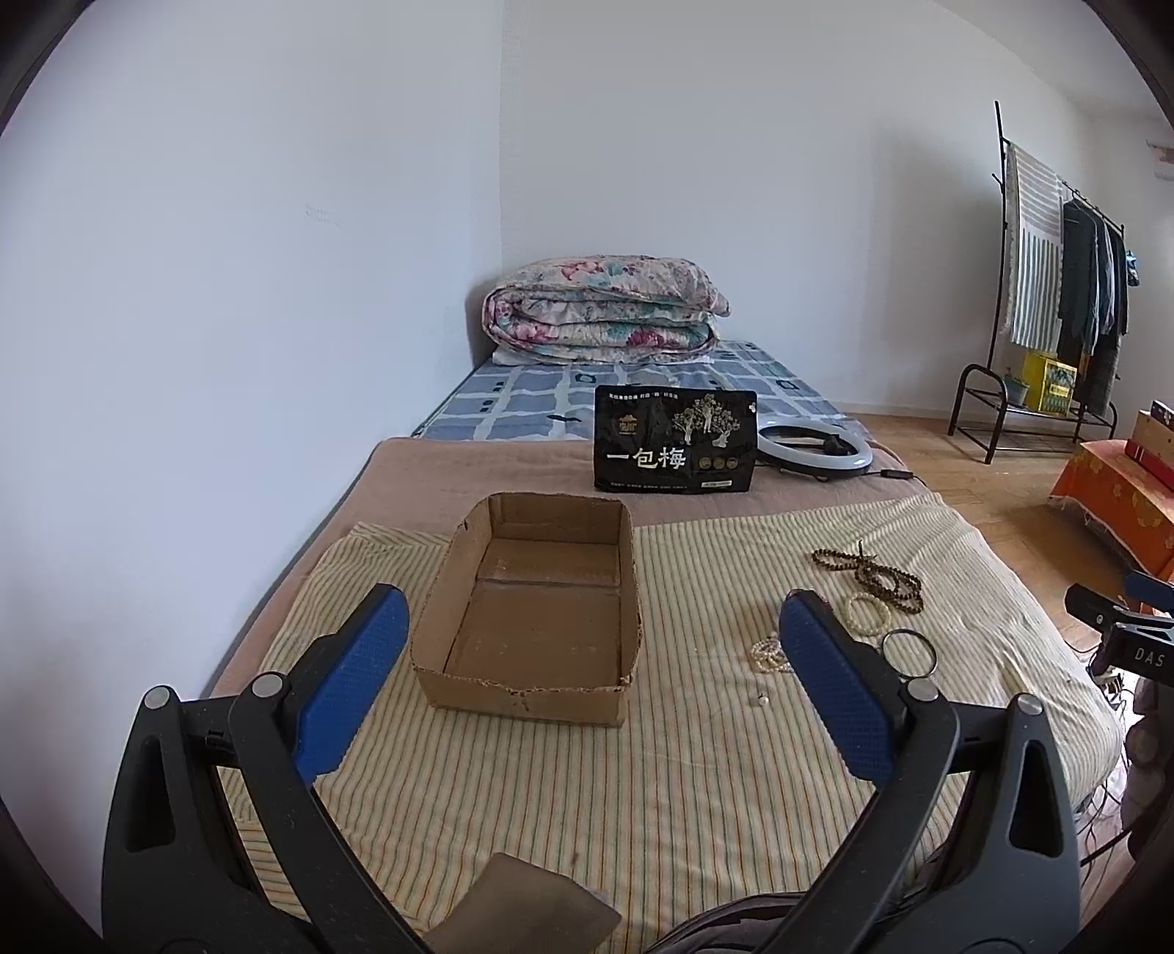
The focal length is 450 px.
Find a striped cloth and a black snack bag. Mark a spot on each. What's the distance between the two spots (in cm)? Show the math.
Striped cloth: pixel (719, 796), depth ≈ 25.5 cm
Black snack bag: pixel (658, 439), depth ≈ 63.2 cm
Gap across the image ≈ 27.8 cm
Depth gap = 63.2 - 25.5 = 37.7 cm
Distance = √(gap across the image² + depth gap²) = √(27.8² + 37.7²) = 46.8 cm
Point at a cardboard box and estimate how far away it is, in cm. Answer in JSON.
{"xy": [527, 627], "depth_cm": 41.1}
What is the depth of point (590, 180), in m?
1.521
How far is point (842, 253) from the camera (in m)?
1.597
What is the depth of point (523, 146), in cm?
145.1
